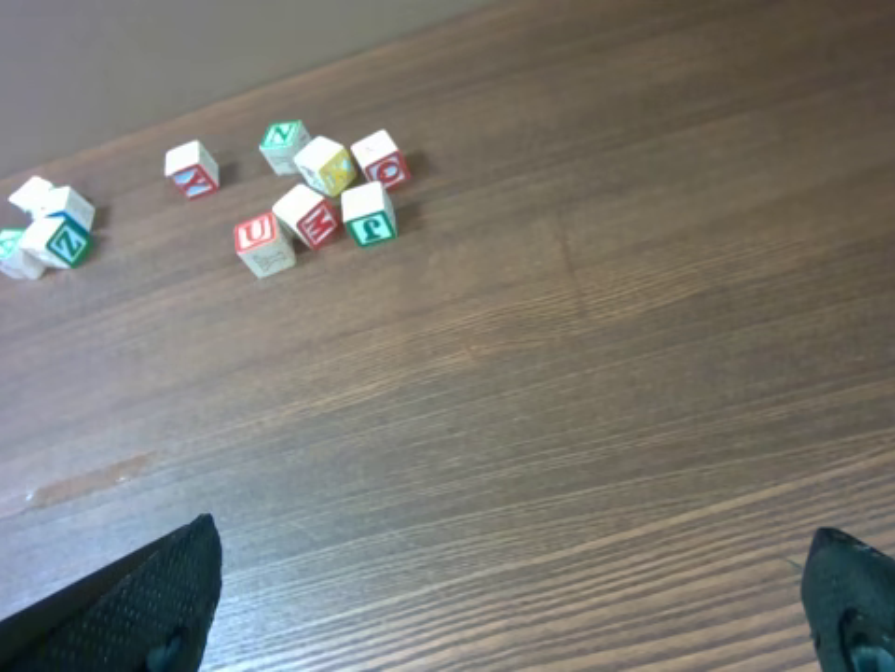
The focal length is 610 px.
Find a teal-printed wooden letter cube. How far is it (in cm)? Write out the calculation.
Location: (366, 206)
Edges: (360, 188), (377, 243)
Size in pixels = sqrt((377 - 360)**2 + (243 - 188)**2) = 58 px
True size ~ 4.0 cm
Distance from the camera = focal length * true size / size in pixels = 610 * 4.0 / 58 = 42.1 cm
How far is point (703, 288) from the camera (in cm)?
36.4
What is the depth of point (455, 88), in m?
0.517
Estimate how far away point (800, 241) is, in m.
0.368
